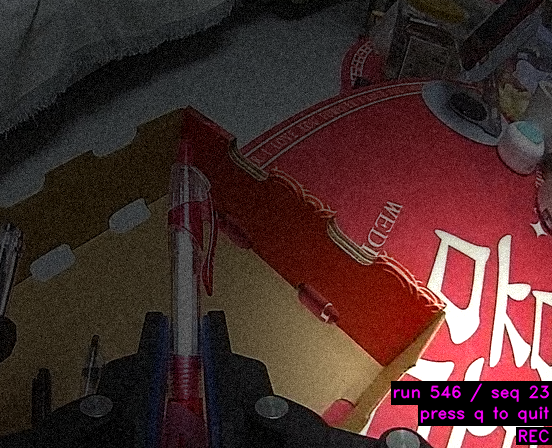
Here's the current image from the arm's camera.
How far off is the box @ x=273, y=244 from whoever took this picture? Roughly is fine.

0.32 m

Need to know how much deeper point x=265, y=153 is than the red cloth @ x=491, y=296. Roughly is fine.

0.07 m

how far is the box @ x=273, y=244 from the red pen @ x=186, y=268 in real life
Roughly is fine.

0.20 m

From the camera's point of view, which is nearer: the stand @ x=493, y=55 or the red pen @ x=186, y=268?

the red pen

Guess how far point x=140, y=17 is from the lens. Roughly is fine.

0.95 m

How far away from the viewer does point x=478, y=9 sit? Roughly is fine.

0.61 m

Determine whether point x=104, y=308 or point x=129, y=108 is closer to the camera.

point x=104, y=308

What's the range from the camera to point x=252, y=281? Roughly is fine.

0.33 m

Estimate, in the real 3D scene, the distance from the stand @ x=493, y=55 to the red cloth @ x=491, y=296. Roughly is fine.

0.30 m

